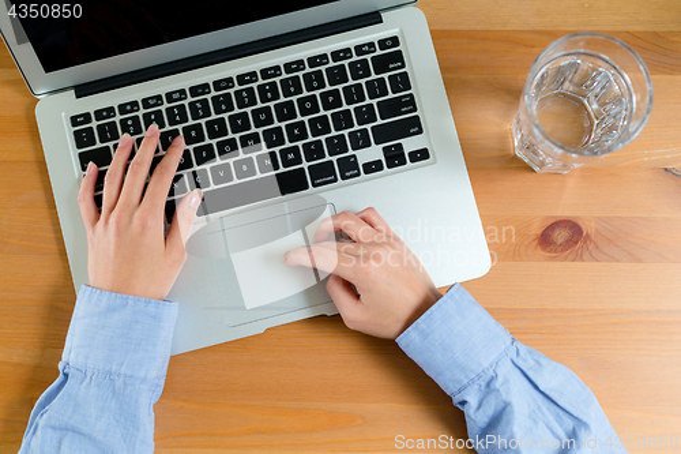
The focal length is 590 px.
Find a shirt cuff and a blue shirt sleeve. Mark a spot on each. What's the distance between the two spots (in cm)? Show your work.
Shirt cuff: at (120, 334), depth ≈ 44.8 cm
Blue shirt sleeve: at (505, 383), depth ≈ 43.5 cm
Difference across the image ≈ 29.3 cm
Depth difference = 44.8 − 43.5 = 1.3 cm
Straight-line distance = √(difference across the image² + depth difference²) = √(29.3² + 1.3²) = 29.3 cm
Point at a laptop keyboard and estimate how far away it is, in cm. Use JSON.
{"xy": [271, 127], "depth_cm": 45.7}
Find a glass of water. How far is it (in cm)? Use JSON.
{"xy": [580, 102], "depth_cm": 46.8}
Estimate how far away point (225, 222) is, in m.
0.456
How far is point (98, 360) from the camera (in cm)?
44.4
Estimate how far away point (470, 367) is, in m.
0.437
